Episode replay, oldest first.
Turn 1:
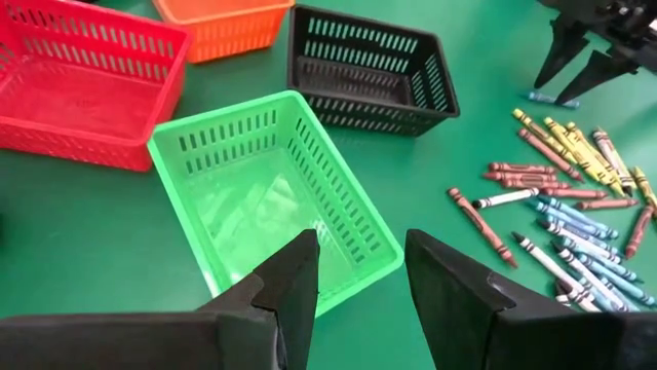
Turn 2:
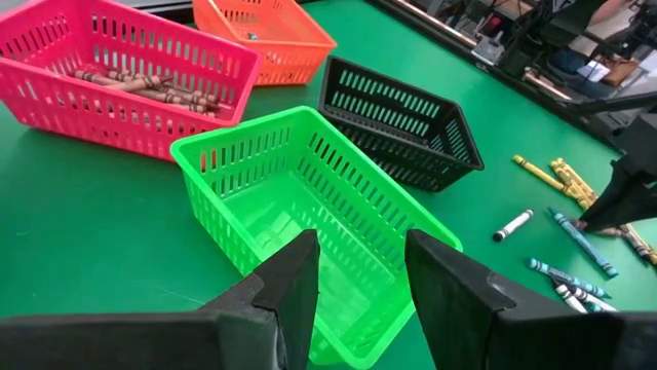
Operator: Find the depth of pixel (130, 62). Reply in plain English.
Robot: The depth is 0.280 metres.
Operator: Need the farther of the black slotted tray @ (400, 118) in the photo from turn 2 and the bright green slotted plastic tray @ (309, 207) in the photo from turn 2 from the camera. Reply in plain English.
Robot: The black slotted tray.
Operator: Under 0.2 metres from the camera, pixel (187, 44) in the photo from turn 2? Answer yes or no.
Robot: no
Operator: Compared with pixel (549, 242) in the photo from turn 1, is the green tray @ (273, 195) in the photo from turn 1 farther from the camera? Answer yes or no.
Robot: no
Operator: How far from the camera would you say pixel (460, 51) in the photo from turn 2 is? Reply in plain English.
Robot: Roughly 0.715 metres.
